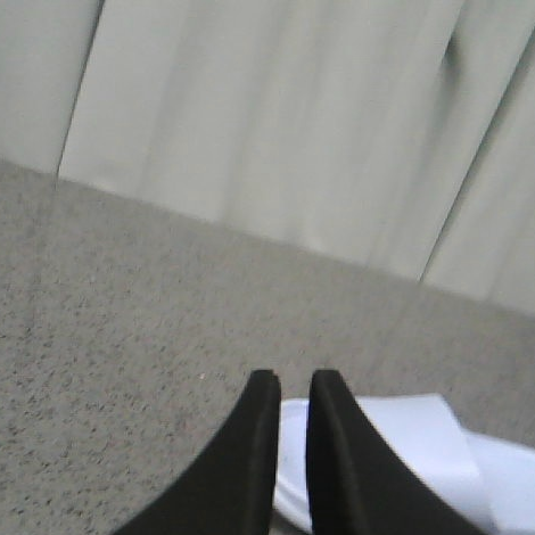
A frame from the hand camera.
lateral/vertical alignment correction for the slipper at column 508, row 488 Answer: Move 13.5 centimeters to the right and 19.2 centimeters down.
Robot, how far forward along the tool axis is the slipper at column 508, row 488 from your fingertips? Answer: Roughly 18.1 centimeters ahead of the tips.
